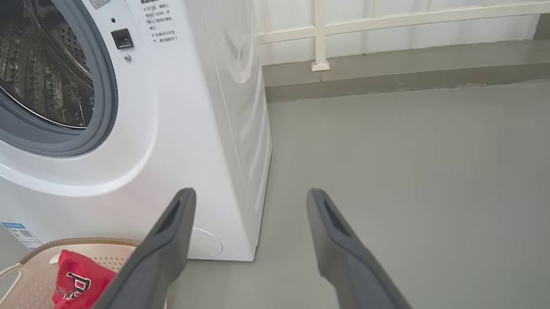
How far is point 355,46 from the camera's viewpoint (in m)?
1.09

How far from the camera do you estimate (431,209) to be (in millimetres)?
609

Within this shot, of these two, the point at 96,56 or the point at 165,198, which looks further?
the point at 165,198

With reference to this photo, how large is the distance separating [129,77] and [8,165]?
1.109 ft

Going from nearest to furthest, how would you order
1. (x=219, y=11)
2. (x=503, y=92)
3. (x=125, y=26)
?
(x=125, y=26) → (x=219, y=11) → (x=503, y=92)

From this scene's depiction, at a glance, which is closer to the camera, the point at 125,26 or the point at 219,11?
the point at 125,26

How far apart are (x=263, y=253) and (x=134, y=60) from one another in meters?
0.42

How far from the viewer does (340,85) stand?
97.9cm

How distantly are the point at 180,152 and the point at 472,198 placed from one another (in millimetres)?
599

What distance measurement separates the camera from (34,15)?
20.45 inches

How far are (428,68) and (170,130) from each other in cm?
92.9

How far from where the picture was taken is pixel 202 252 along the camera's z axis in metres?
0.52

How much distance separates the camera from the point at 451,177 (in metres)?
0.68

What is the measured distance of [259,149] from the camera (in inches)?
23.89

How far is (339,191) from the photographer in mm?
674

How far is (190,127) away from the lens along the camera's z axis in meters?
0.35

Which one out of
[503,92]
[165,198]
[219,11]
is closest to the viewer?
[219,11]

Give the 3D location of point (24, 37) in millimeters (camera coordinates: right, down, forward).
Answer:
(-519, -244, 508)

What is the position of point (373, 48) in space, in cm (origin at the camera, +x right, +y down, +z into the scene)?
(37.3, -40.3, 109.4)

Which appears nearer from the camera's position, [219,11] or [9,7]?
[219,11]

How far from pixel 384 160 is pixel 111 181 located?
2.058 feet

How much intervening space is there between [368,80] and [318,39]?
8.74 inches

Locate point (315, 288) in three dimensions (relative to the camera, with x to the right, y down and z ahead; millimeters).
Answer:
(69, 231, 494)
